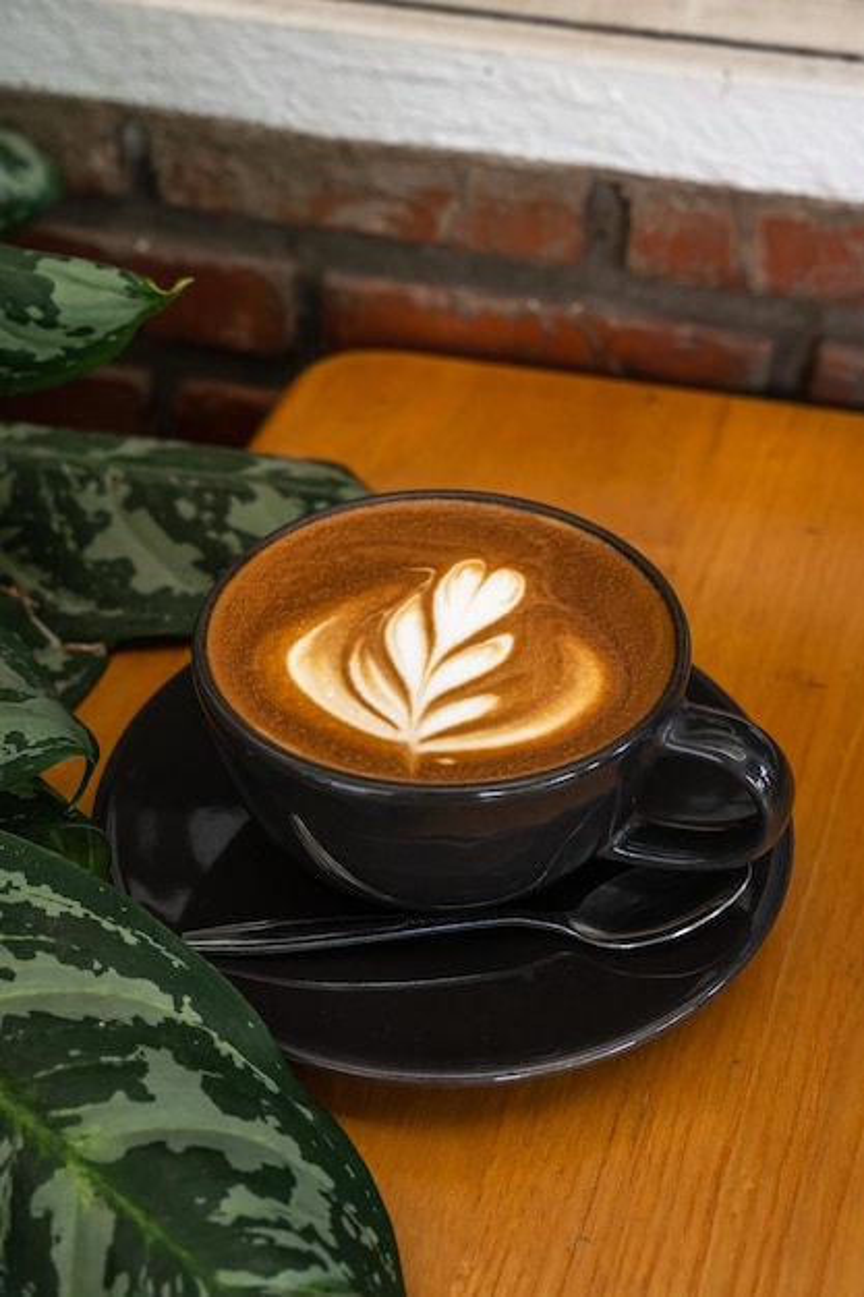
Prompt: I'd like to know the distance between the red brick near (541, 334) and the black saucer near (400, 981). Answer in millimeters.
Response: Approximately 347 millimeters.

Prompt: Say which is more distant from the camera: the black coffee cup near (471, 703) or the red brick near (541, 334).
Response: The red brick lies farther out.

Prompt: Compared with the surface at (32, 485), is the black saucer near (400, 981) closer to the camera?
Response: Yes

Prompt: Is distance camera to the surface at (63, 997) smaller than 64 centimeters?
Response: Yes

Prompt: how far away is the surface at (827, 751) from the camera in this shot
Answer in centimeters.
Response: Maybe 61.2 centimeters.

